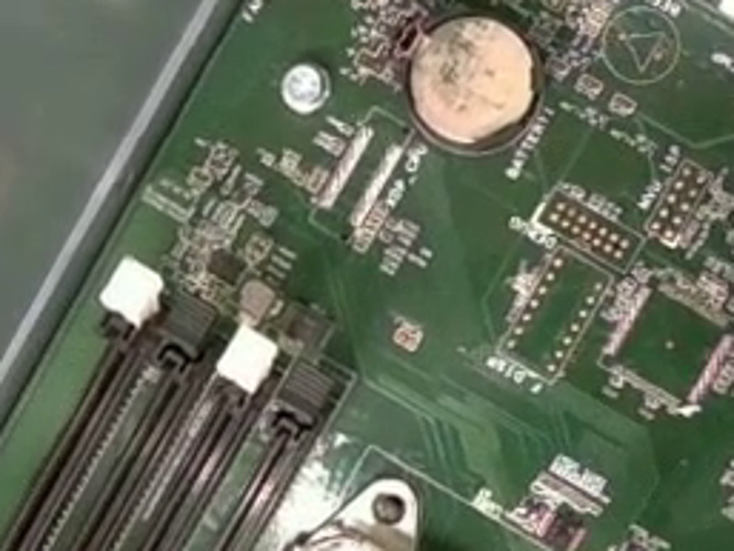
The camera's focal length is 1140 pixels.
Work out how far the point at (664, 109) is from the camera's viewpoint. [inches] I'd say 7.0 inches.
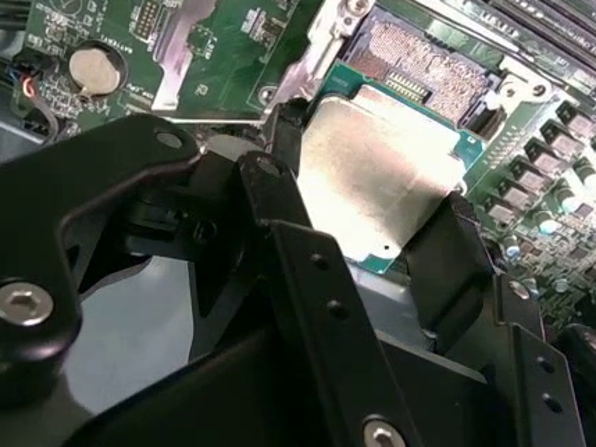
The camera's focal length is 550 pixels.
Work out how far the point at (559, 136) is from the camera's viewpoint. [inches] I'd say 8.7 inches.
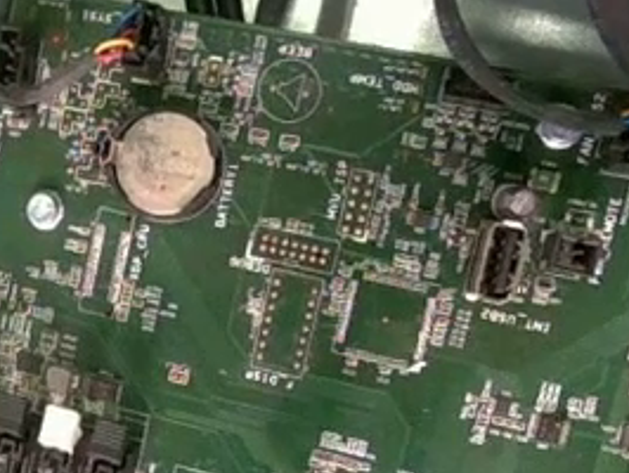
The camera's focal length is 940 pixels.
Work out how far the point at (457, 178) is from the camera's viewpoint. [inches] I'd say 7.4 inches.
